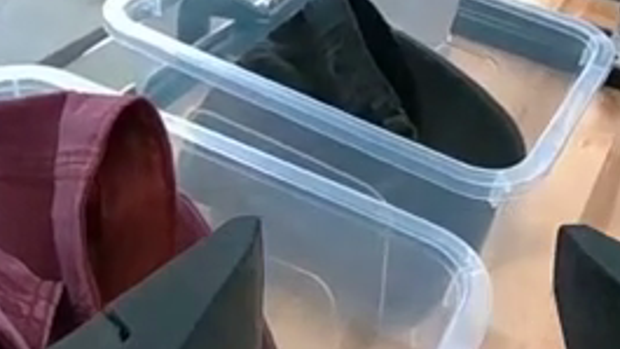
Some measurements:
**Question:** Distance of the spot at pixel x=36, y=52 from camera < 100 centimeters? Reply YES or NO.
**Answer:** NO

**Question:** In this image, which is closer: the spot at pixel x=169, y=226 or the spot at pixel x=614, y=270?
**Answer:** spot at pixel x=614, y=270

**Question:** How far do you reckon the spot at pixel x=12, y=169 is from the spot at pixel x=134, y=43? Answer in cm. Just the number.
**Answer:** 10.5

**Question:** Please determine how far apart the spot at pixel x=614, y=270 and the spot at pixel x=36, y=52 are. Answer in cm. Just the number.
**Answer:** 235.5

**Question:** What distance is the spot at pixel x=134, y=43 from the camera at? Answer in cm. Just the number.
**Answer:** 39.6

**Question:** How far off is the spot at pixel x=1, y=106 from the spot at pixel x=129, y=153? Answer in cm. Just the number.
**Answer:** 5.9

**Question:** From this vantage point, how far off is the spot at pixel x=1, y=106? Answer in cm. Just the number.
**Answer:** 32.6

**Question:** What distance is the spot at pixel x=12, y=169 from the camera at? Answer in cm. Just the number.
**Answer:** 32.1

